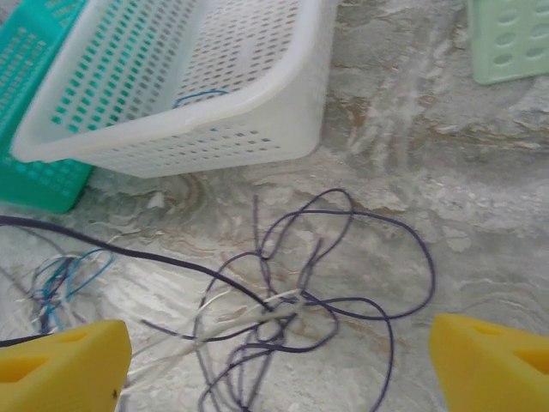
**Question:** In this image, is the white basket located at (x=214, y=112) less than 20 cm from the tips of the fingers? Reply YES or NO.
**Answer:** YES

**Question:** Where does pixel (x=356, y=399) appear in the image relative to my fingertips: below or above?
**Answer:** below

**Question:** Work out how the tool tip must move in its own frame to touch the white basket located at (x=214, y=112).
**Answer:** left by 3.0 cm; up by 4.4 cm; forward by 9.5 cm

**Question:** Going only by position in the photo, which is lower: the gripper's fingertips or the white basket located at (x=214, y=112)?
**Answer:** the gripper's fingertips

